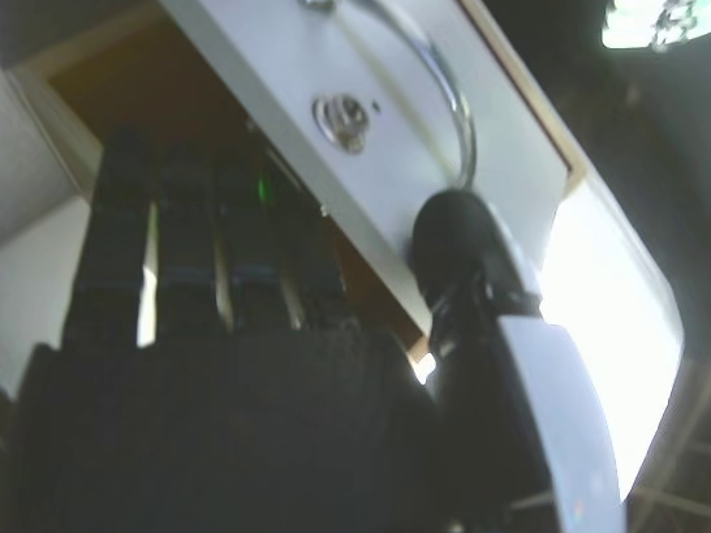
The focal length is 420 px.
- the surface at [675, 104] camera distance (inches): 26
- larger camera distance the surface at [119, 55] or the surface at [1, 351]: surface at [1, 351]
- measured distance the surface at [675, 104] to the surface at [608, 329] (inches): 15
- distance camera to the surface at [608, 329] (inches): 26
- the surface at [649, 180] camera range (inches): 29
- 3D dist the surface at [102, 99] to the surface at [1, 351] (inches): 11
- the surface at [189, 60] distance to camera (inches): 9
